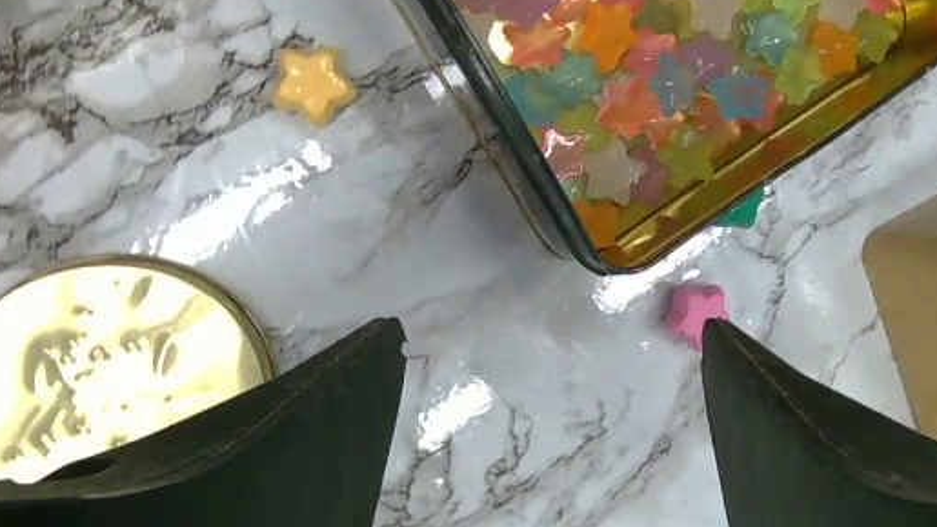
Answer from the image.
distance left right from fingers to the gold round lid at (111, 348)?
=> Left 12.5 cm
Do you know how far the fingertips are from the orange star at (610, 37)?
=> 12.3 cm
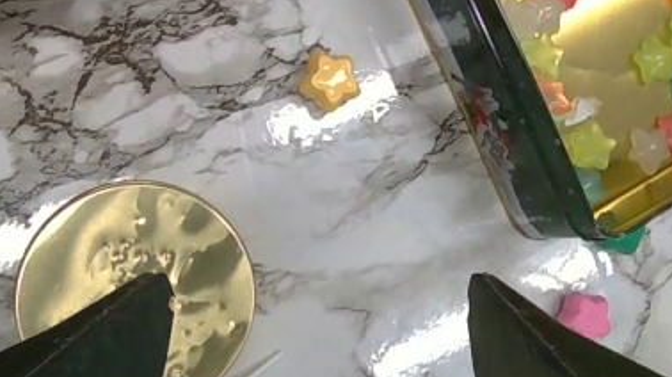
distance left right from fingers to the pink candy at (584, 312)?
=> Right 10.8 cm
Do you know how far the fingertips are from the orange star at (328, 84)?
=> 13.2 cm
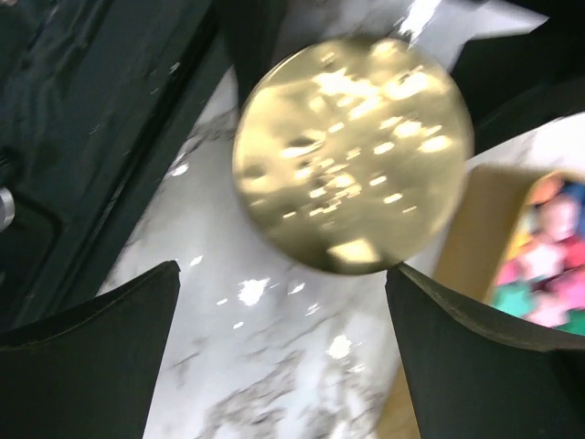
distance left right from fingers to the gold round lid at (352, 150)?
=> Right 2.5 cm
